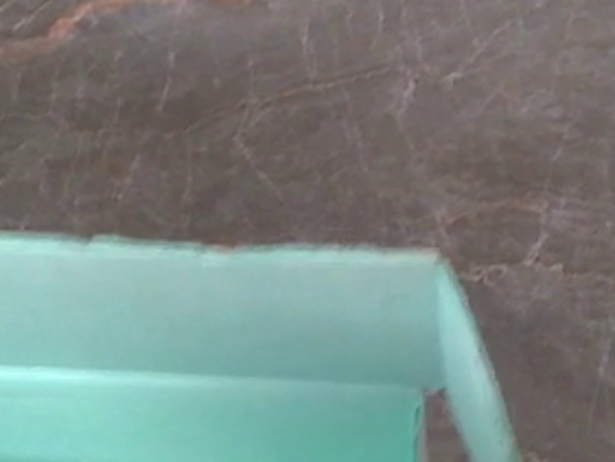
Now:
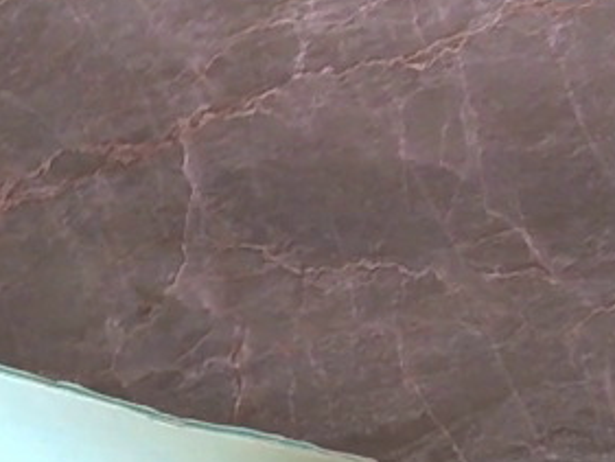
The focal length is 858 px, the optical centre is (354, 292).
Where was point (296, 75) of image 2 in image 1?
[527, 261]
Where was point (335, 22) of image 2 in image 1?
[579, 227]
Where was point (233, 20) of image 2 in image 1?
[486, 189]
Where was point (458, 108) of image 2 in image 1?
out of view
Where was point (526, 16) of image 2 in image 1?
out of view
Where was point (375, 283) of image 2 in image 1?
out of view
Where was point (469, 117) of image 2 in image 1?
out of view
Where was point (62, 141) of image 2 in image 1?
[297, 236]
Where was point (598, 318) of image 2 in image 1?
out of view
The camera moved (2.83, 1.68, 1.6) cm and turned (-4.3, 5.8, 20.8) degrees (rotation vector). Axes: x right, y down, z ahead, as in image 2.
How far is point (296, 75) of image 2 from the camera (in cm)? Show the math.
In image 1: (527, 261)
Lens distortion: small
With the camera's turn undone = (527, 261) rotated by (4.3, -5.8, -20.8) degrees = (407, 155)
Shift in x = 407 - 296 = 111 px
Pixels from centre = 407 - 354 = 53 px
Depth = (focal length × move right - pixels from centre × move ahead) / shift = (858 × 2.83 - 53 × 1.6) / 111 = (2428.14 - 84.8) / 111 = 2343.34 / 111 = 21.1 cm
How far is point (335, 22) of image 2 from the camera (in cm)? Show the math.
In image 1: (579, 227)
Lens distortion: small
With the camera's turn undone = (579, 227) rotated by (4.3, -5.8, -20.8) degrees = (443, 105)
Shift in x = 443 - 335 = 108 px
Pixels from centre = 443 - 354 = 89 px
Depth = (focal length × move right - pixels from centre × move ahead) / shift = (858 × 2.83 - 89 × 1.6) / 108 = (2428.14 - 142.4) / 108 = 2285.74 / 108 = 21.2 cm
